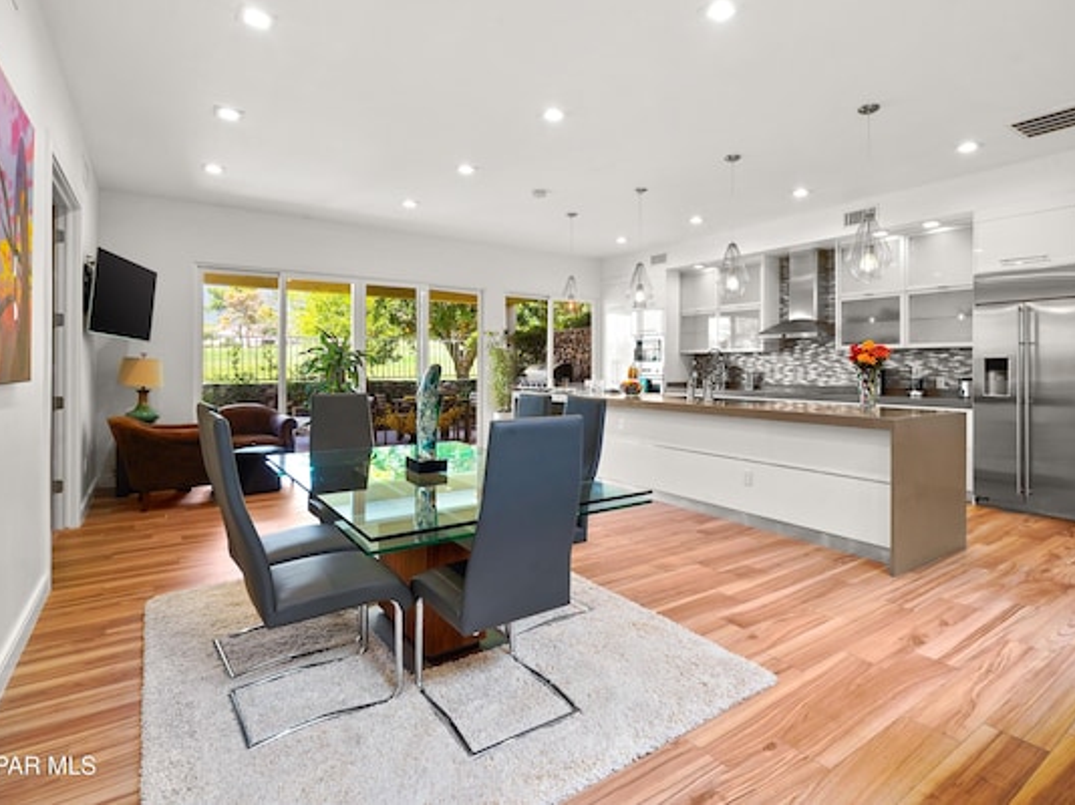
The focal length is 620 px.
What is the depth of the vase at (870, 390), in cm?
409.2
